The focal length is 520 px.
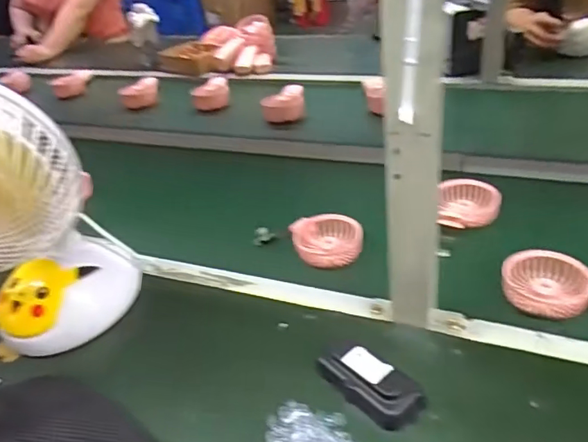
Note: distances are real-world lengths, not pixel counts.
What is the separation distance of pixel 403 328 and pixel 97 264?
367 millimetres

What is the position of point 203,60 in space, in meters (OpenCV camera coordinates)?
(-0.250, -0.441, 1.419)

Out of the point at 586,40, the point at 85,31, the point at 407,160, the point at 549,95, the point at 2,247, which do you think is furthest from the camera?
the point at 85,31

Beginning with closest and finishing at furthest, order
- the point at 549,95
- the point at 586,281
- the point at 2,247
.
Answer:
the point at 2,247 < the point at 586,281 < the point at 549,95

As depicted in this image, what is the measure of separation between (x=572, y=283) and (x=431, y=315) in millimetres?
165

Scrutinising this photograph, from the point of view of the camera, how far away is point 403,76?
0.41 meters

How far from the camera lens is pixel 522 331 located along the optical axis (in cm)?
54.3

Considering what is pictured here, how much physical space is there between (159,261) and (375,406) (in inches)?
14.78

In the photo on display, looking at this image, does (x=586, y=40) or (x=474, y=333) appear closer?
(x=474, y=333)

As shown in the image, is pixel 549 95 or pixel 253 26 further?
pixel 253 26

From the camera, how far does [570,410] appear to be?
0.45 meters

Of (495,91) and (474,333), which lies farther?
(495,91)

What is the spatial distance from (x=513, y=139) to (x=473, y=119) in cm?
9.7

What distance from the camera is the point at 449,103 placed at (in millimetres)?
1180

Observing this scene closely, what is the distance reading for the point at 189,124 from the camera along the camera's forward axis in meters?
1.27

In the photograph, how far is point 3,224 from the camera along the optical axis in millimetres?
484

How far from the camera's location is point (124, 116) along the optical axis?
1.30 metres

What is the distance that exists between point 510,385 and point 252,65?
42.92 inches

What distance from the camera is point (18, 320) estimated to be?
1.957 feet

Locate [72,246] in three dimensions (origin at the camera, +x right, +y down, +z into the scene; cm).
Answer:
(-27.1, 3.1, 63.2)

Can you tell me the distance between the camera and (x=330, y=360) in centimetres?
50.6

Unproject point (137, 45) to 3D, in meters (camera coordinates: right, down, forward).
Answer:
(-0.462, -0.518, 1.525)

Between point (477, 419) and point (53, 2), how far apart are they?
2.10 meters
